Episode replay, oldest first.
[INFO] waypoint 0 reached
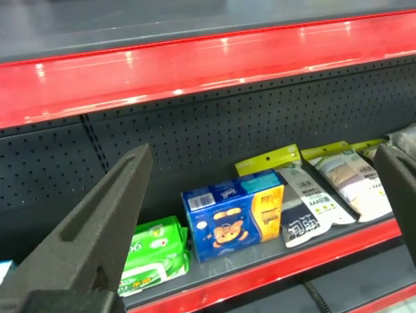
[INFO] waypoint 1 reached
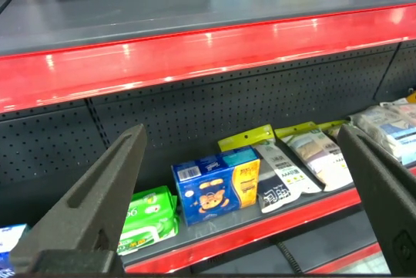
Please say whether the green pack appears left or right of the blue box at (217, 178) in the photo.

left

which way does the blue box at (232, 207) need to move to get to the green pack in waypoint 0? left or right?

left

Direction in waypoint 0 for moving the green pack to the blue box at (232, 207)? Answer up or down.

up

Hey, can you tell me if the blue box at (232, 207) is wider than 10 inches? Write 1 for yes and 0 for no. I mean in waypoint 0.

0

